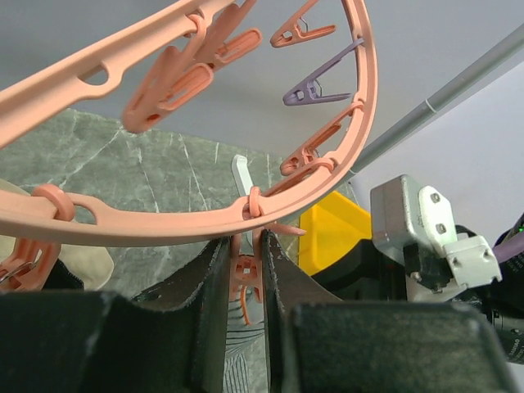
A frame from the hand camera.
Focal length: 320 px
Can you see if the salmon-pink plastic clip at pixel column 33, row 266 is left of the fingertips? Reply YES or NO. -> YES
